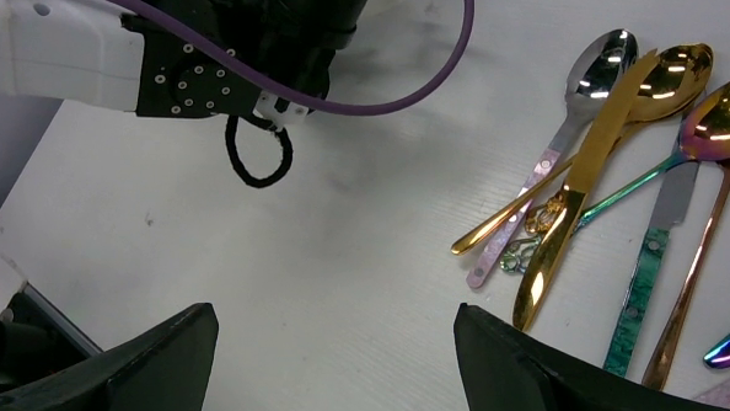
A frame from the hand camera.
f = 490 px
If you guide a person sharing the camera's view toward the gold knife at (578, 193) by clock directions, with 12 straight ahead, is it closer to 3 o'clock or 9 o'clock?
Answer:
3 o'clock
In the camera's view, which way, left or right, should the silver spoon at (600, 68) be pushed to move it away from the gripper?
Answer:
right
